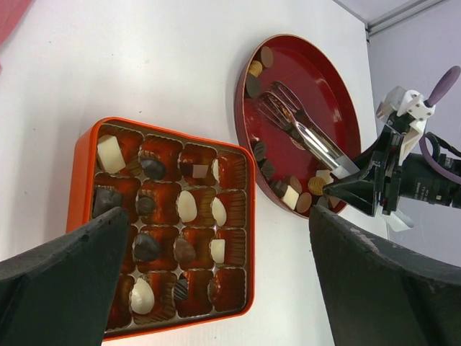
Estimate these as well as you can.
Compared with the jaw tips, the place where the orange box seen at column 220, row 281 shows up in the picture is lower.
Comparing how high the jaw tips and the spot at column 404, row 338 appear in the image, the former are higher.
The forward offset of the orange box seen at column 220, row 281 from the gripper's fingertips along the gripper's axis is 4.3 centimeters.
